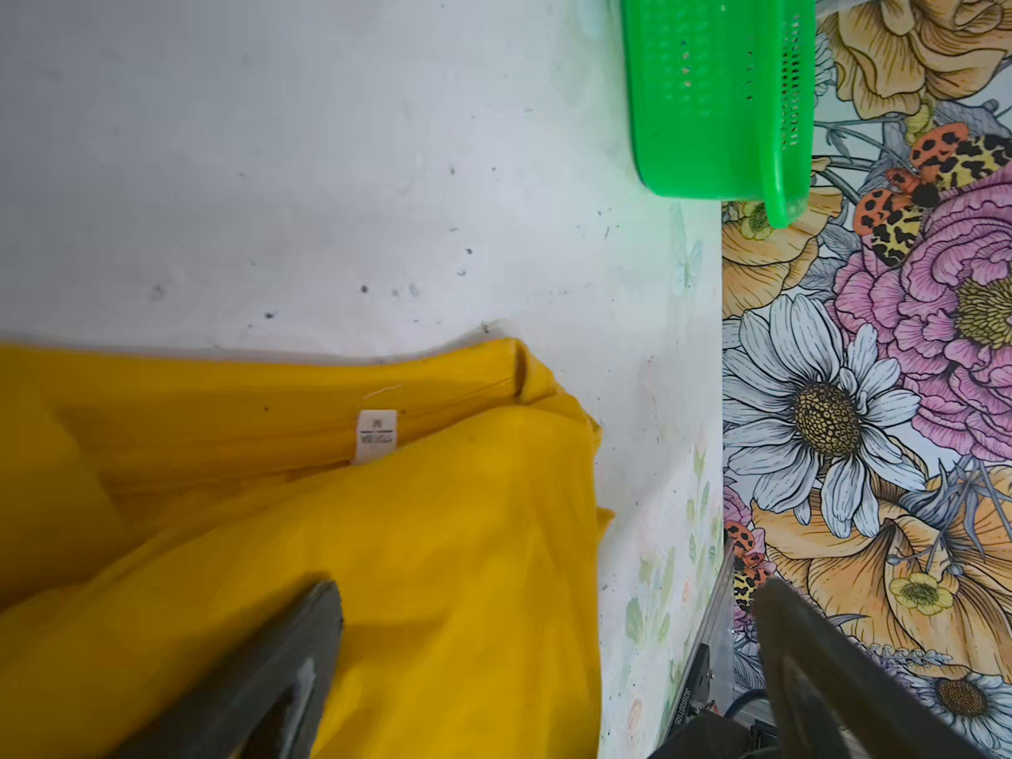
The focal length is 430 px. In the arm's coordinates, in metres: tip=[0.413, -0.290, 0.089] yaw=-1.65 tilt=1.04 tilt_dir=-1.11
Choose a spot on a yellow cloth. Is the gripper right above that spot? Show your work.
Yellow cloth: pixel (162, 491)
Where the gripper would land: (403, 557)
Gap right in the picture ≈ -0.047 m
Gap up in the picture ≈ 0.025 m
Picture right, in the arm's axes = (cos(yaw), sin(yaw)) = (cos(-1.65), sin(-1.65)) = (-0.079, -0.997)
Picture up, in the arm's axes = (-sin(yaw), cos(yaw)) = (0.997, -0.079)
Move = gap right × picture right + gap up × picture up = -0.047 × (-0.079, -0.997) + 0.025 × (0.997, -0.079) = (0.029, 0.045) m
New position = tip + move = (0.413, -0.290) + (0.029, 0.045) = (0.442, -0.245) m
Distance to move = √(0.029² + 0.045²) = 0.054 m
Lined up (within 0.02 m)? 0.054 ≥ 0.02, so no
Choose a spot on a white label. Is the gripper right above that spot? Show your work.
White label: pixel (377, 422)
Where the gripper would land: (403, 557)
Gap right in the picture ≈ 0.005 m (as if seen from straight overhead; perspective puts the point's pixel left of the landing spot)
Gap up in the picture ≈ 0.034 m
Picture right, in the arm's axes = (cos(yaw), sin(yaw)) = (cos(-1.65), sin(-1.65)) = (-0.079, -0.997)
Picture up, in the arm's axes = (-sin(yaw), cos(yaw)) = (0.997, -0.079)
Move = gap right × picture right + gap up × picture up = 0.005 × (-0.079, -0.997) + 0.034 × (0.997, -0.079) = (0.034, -0.008) m
New position = tip + move = (0.413, -0.290) + (0.034, -0.008) = (0.447, -0.298) m
Distance to move = √(0.034² + (-0.008)²) = 0.035 m
Lined up (within 0.02 m)? 0.035 ≥ 0.02, so no
